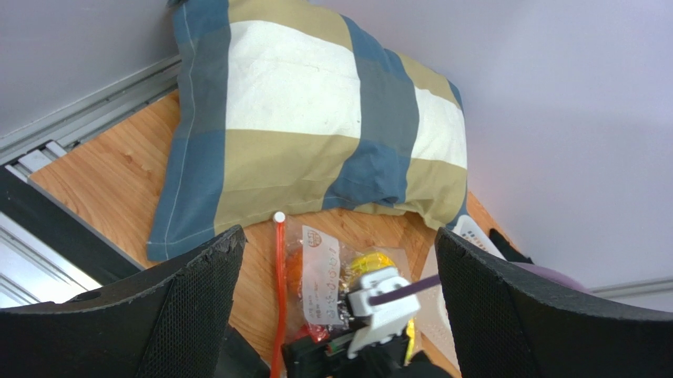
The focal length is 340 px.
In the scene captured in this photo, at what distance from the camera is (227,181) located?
390 millimetres

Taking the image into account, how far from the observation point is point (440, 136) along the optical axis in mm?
656

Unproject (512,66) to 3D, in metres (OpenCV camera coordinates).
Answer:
(0.371, -0.272, 0.733)

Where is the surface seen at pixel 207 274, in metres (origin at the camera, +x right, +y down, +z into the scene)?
(-0.042, 0.026, 0.108)

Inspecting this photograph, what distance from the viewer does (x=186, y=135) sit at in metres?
0.40

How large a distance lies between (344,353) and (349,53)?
419 mm

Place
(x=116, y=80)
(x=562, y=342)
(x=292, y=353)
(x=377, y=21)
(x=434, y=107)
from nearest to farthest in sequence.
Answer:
(x=562, y=342) < (x=292, y=353) < (x=116, y=80) < (x=434, y=107) < (x=377, y=21)

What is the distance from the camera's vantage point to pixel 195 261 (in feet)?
0.34

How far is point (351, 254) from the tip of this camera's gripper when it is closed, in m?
0.38

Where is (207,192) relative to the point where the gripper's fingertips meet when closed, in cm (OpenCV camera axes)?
(-14.9, -1.9, 23.2)

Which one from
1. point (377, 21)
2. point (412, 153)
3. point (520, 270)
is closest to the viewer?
point (520, 270)

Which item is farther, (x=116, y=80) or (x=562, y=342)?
(x=116, y=80)

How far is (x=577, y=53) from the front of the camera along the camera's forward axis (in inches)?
26.51

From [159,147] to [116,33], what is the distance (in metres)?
0.14

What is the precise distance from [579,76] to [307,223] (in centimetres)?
63.5

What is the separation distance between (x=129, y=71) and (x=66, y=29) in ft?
0.45

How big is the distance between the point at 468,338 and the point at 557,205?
96.0cm

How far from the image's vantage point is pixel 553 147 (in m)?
0.81

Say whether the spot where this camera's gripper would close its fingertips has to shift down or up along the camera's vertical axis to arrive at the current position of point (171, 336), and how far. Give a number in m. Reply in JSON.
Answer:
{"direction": "down", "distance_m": 0.018}

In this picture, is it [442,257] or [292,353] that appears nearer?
[442,257]

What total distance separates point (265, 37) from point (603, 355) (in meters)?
0.46

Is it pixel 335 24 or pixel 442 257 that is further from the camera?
pixel 335 24

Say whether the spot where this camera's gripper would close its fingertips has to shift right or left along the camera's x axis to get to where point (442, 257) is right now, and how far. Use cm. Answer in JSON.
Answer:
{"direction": "right", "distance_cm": 4.3}

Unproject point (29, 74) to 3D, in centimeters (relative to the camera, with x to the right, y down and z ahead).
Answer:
(-33.0, -12.5, 35.8)

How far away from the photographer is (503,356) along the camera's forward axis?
0.09m

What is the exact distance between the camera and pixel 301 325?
18.65 inches

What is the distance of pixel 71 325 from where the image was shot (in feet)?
0.18
